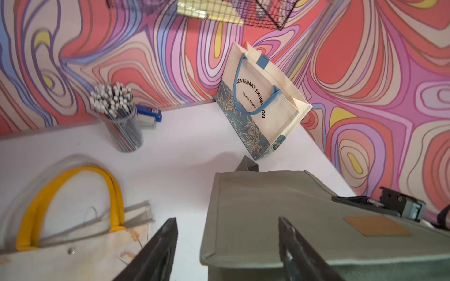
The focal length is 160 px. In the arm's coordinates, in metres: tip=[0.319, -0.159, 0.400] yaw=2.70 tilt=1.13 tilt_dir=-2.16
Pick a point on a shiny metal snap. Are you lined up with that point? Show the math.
Shiny metal snap: at (71, 250)
Spot straight below the gripper: (202, 240)
Offset right in the picture ≈ -0.218 m
Offset up in the picture ≈ 0.003 m
Picture right, in the arm's axes = (cos(yaw), sin(yaw)) = (cos(2.70), sin(2.70)) = (-0.904, 0.427)
Picture up, in the arm's axes = (-sin(yaw), cos(yaw)) = (-0.427, -0.904)
Move = offset right × picture right + offset up × picture up = -0.218 × (-0.904, 0.427) + 0.003 × (-0.427, -0.904) = (0.196, -0.096) m
New position = tip + move = (0.319, -0.159) + (0.196, -0.096) = (0.515, -0.255) m
Length of the move = √(0.196² + (-0.096)²) = 0.218 m
Lined up (within 0.02 m)? 0.218 ≥ 0.02, so no
